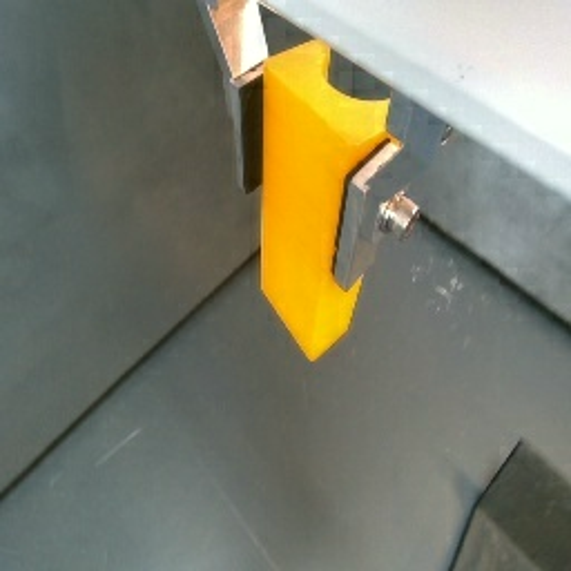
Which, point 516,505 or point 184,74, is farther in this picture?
point 184,74

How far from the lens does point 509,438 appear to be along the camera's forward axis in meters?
0.238

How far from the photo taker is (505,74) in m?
0.061

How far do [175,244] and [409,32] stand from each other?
210 mm

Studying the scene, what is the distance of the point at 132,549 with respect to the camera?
0.196 meters

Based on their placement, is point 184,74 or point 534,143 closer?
point 534,143

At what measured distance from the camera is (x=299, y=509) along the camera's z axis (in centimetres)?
21.1

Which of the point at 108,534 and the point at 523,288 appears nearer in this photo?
the point at 108,534

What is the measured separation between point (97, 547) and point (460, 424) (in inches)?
9.33

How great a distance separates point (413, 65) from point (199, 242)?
212mm

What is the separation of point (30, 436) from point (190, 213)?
0.480ft

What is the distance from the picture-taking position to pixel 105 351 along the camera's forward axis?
229 mm

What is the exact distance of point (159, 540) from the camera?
199mm

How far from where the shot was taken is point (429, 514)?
0.213 meters

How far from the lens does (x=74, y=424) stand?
22.2cm

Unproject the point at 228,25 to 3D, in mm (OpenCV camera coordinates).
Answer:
(-18, -69, 121)

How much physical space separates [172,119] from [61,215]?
8.9cm

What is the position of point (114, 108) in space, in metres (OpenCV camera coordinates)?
(-0.108, -0.089, 0.228)

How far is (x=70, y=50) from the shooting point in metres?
0.213

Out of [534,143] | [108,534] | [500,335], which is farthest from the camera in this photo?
[500,335]

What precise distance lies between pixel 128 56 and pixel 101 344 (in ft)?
0.475

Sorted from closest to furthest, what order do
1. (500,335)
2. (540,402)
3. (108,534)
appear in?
(108,534) → (540,402) → (500,335)

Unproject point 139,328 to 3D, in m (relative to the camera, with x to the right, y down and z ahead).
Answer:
(-0.096, 0.021, 0.241)
